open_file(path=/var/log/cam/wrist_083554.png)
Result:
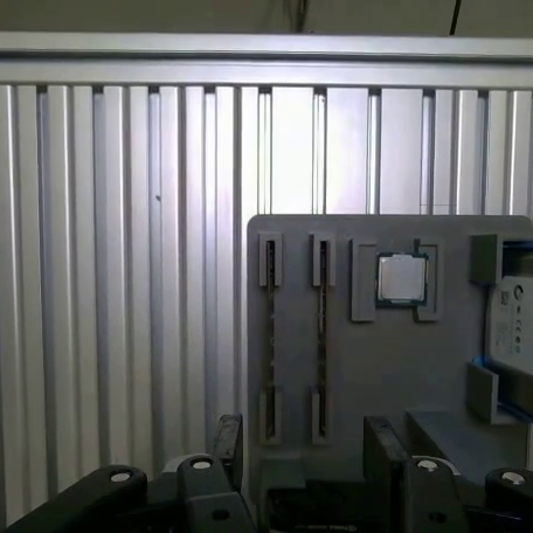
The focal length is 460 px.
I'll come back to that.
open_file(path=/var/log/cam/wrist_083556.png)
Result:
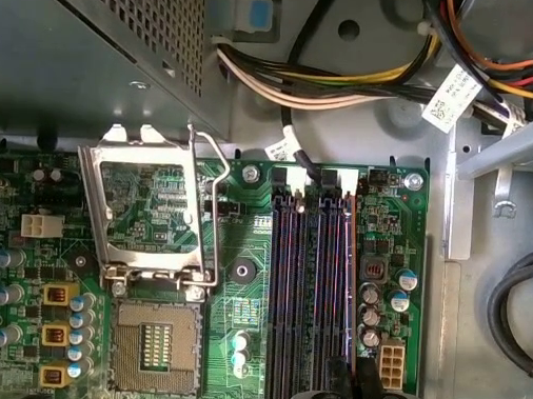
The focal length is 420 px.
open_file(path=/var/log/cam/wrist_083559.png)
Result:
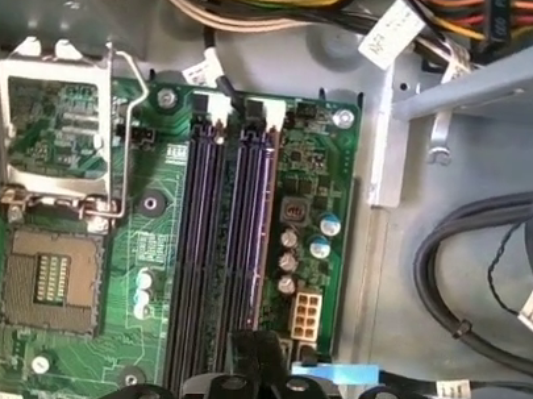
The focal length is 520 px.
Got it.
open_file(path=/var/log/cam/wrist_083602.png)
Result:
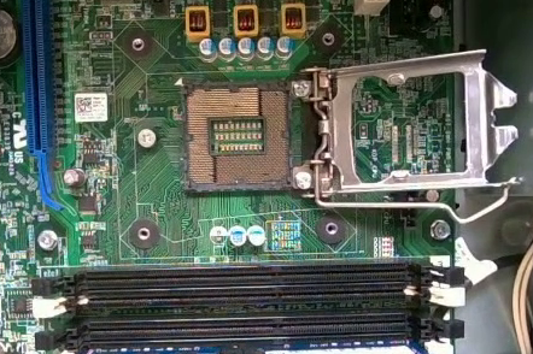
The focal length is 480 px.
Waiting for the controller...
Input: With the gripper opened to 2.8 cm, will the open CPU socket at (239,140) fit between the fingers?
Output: no
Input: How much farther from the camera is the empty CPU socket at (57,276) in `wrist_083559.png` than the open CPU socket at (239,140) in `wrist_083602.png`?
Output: 2.8 cm
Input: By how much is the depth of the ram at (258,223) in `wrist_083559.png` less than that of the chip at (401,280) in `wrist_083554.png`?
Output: 12.0 cm
